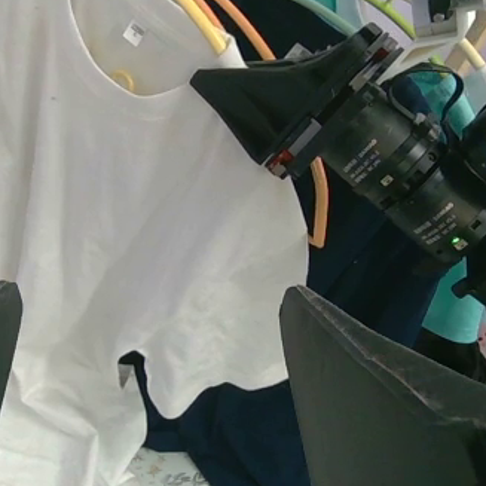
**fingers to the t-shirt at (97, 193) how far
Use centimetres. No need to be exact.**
37 centimetres.

